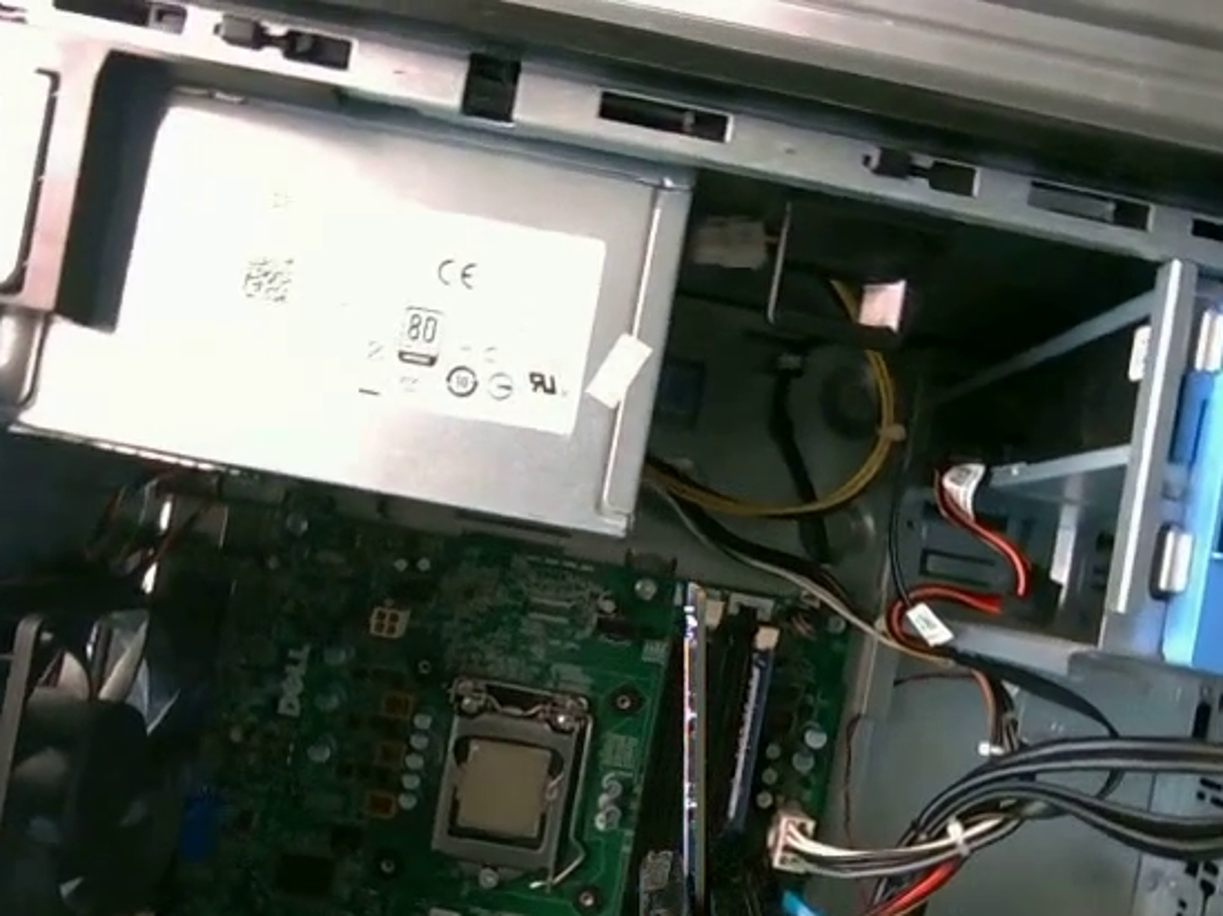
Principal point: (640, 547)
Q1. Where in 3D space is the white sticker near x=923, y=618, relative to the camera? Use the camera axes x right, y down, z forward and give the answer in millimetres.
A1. (85, 22, 266)

